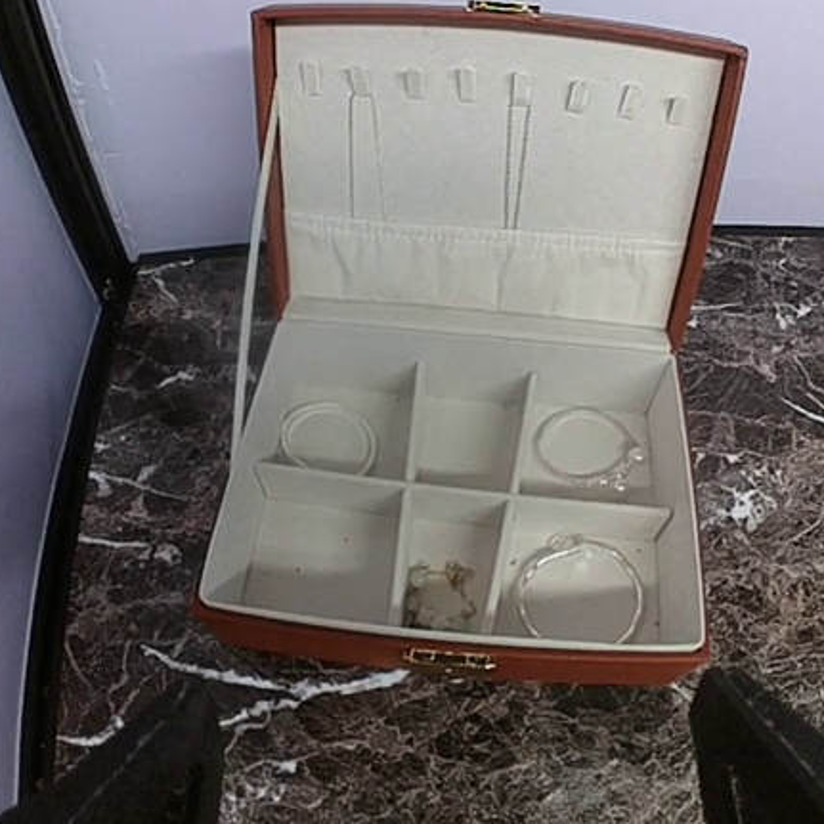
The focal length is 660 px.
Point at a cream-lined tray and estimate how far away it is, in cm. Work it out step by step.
Position in the image: (297, 547)
Opposite edges: (236, 457), (691, 497)
Apparent size = √((691 − 236)² + (497 − 457)²) = 457 px
True size ≈ 22.6 cm
Depth = focal length × true size ÷ apparent size = 660 × 22.6 ÷ 457 = 32.6 cm
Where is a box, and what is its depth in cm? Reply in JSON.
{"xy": [492, 178], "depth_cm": 32.5}
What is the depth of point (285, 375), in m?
0.374
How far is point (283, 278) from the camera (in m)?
0.365
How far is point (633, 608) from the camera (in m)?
0.317
